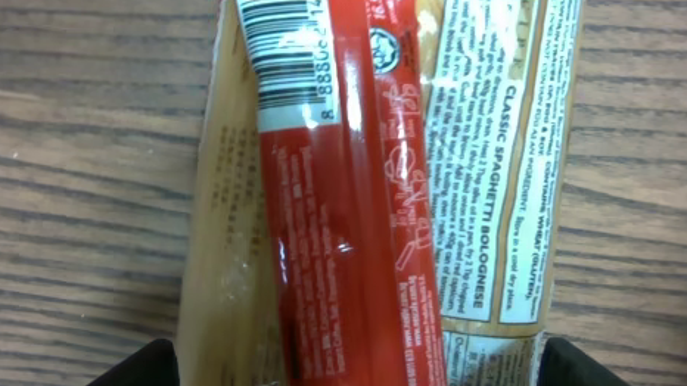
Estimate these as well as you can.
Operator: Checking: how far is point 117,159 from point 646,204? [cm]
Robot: Estimated: 14.3 cm.
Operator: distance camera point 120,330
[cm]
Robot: Roughly 12.2 cm from the viewpoint.
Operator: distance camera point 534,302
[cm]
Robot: 10.1 cm, roughly.
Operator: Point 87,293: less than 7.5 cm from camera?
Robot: No
